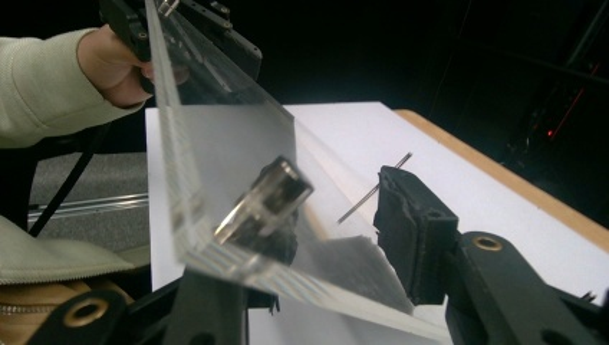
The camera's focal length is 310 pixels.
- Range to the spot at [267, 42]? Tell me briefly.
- Around 118.6 cm.
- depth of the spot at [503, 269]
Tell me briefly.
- 6.0 cm or so.
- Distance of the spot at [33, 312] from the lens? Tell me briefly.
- 23.2 cm, roughly.
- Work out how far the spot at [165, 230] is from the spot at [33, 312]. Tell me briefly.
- ~11.3 cm
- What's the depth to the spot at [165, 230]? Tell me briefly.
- Maybe 31.4 cm.
